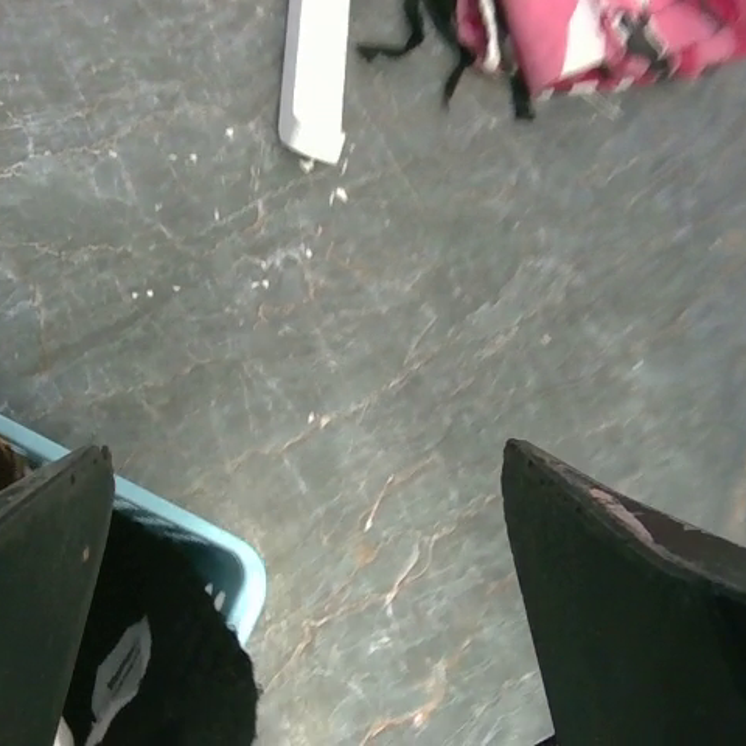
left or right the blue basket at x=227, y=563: left
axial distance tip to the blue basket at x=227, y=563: 1.0 inches
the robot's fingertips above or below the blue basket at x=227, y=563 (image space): above
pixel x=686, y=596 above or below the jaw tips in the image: below
